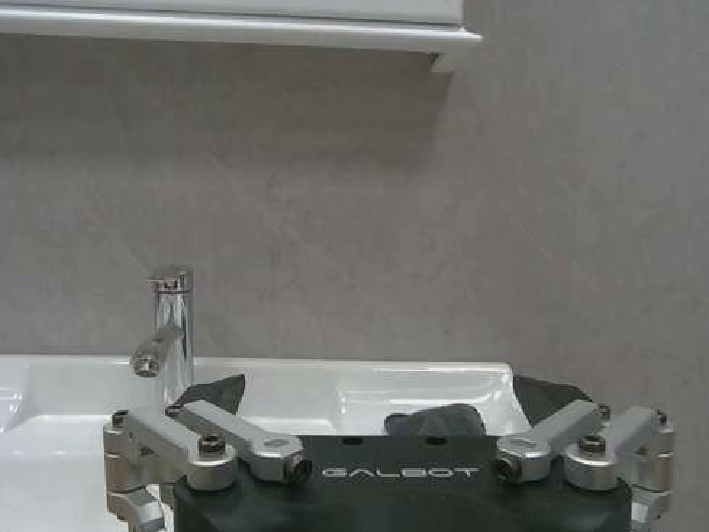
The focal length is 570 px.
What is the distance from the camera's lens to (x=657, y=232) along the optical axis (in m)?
0.74

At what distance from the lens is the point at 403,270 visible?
0.72 metres

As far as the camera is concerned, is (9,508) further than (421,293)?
No

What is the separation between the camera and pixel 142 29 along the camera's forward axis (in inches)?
22.17

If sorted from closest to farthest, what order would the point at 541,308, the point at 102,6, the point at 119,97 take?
1. the point at 102,6
2. the point at 119,97
3. the point at 541,308

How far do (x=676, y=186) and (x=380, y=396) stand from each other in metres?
0.47

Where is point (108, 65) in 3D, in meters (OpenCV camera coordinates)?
(-0.297, -0.242, 0.671)

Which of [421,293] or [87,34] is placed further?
[421,293]

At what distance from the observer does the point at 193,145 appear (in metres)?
0.69

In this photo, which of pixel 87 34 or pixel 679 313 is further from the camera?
pixel 679 313

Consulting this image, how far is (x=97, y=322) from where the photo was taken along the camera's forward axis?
0.70 m

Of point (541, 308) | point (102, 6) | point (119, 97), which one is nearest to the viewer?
point (102, 6)

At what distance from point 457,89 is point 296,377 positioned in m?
0.41

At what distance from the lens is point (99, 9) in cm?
56.2

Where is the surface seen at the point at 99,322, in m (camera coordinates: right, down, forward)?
(-0.319, 0.071, 0.703)

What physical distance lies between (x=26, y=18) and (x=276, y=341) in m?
0.44

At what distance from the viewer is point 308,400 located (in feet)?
2.30

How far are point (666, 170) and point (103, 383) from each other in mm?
760

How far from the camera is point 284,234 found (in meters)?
0.71

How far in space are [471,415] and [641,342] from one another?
292 mm

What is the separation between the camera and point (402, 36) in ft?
1.90

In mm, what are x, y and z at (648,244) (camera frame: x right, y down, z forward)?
(385, -29, 738)

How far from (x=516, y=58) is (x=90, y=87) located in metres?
0.52
